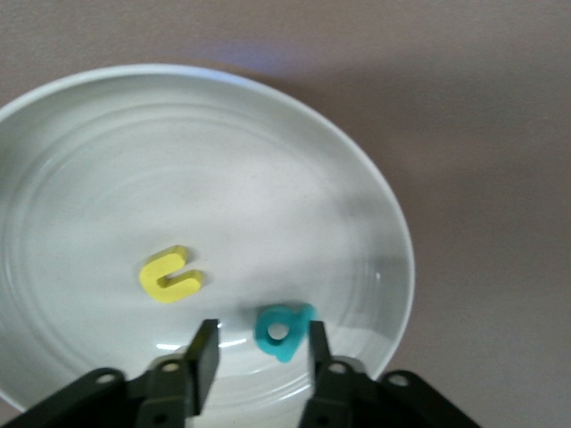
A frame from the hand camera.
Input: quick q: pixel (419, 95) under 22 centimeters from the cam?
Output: Yes.
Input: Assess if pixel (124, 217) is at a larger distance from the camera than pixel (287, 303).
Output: No.
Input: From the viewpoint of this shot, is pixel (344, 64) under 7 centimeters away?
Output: No.
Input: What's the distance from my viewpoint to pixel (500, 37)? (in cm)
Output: Looks like 13.6 centimeters.
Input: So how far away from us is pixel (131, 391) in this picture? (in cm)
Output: Depth: 11.0 centimeters.
